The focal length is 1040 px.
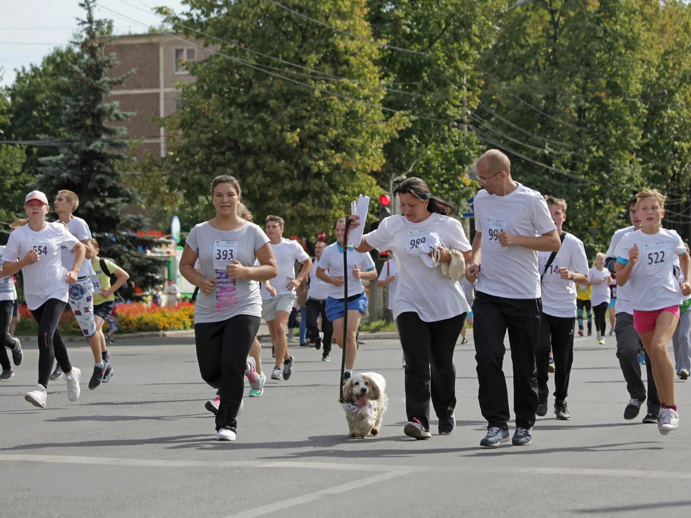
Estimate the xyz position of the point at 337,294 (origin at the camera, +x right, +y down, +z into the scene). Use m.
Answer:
(-0.10, 0.46, 13.37)

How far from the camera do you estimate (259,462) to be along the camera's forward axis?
652 centimetres

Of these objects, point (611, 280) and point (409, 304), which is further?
point (611, 280)

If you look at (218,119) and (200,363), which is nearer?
(200,363)

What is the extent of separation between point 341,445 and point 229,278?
1.49 m

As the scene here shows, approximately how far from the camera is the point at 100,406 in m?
9.90

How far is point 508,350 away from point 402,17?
54.0ft

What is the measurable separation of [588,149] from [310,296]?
24369 millimetres

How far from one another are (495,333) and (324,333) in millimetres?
9456

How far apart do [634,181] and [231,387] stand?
116 ft

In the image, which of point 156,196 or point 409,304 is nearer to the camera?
point 409,304

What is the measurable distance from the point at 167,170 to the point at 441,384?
22557 millimetres

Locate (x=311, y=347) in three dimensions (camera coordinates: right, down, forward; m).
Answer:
(-0.70, 1.80, 21.06)

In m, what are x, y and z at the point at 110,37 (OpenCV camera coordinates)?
(-8.28, -7.84, 36.59)

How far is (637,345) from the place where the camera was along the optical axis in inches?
354

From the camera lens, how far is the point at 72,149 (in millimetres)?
34398

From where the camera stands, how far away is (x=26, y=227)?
10099mm

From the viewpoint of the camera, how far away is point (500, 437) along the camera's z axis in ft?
23.6

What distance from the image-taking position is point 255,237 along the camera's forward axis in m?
7.85

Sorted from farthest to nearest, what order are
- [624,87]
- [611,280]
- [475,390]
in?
[624,87]
[611,280]
[475,390]

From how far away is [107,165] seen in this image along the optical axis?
113 ft

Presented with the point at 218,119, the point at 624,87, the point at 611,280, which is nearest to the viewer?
the point at 611,280

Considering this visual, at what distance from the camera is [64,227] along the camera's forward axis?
409 inches
